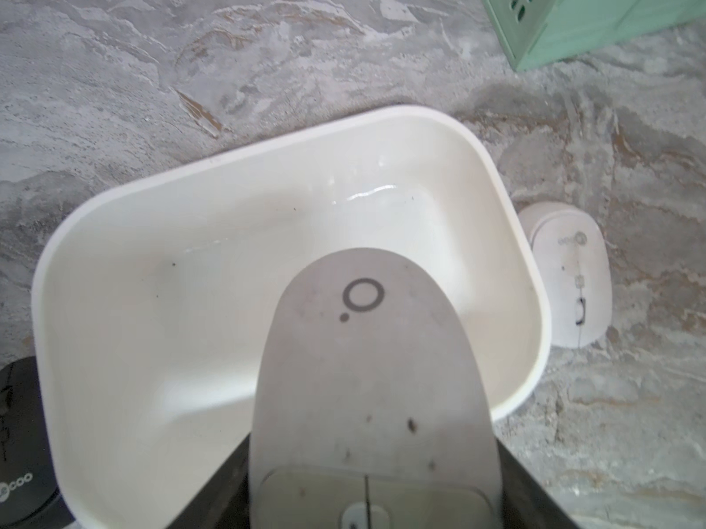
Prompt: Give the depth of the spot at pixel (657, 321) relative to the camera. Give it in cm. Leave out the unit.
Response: 21.1

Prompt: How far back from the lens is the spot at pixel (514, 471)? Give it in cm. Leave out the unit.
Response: 6.8

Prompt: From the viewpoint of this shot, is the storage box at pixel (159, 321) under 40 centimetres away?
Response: yes

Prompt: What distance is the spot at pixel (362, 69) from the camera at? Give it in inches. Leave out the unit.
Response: 9.6

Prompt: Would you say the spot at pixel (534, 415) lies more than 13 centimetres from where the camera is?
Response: yes

